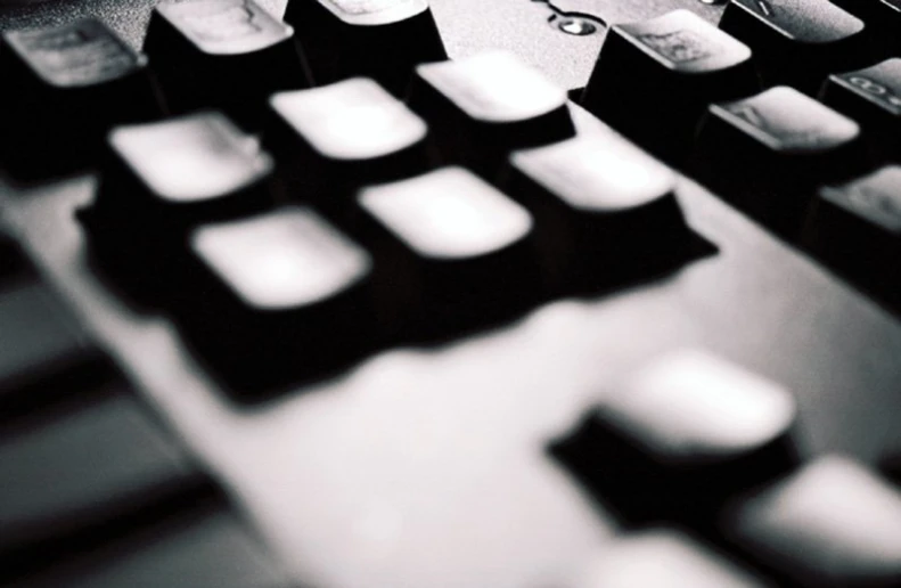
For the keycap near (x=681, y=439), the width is 0.018 m.
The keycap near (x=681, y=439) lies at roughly 0.135 m from the camera.
